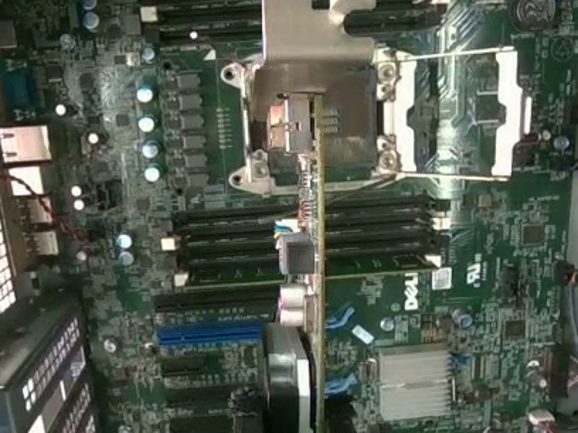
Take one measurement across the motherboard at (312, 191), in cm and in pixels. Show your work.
Actual span ≈ 29.2 cm
Opposite edges: (50, 196), (570, 188)
Span in pixels = √((570 - 50)² + (196 - 188)²) = 520 px
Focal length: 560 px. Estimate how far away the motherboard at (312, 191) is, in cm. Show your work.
Distance = focal length × actual span / span in pixels = 560 × 29.2 / 520 = 31.4 cm
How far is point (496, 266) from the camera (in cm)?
32.7
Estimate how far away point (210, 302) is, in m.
0.321
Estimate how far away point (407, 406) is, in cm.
34.1
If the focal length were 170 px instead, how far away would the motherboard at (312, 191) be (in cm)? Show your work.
Distance = focal length × actual span / span in pixels = 170 × 29.2 / 520 = 9.5 cm
